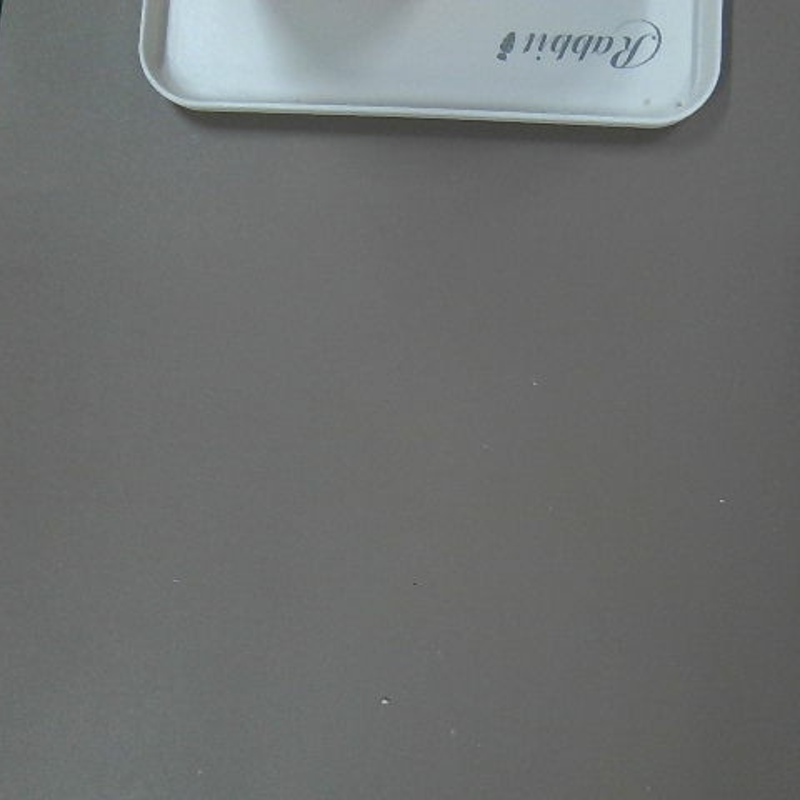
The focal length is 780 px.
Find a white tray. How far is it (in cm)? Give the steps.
Position in the image: (425, 75)
Endpoints: (140, 64), (720, 64)
Size in pixels = 720 - 140 = 580 px
Actual size ≈ 30.6 cm
Depth = focal length · actual size / size in pixels = 780 · 30.6 / 580 = 41.2 cm
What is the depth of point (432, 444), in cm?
39.9
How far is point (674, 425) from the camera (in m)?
0.397
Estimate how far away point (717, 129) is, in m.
0.405
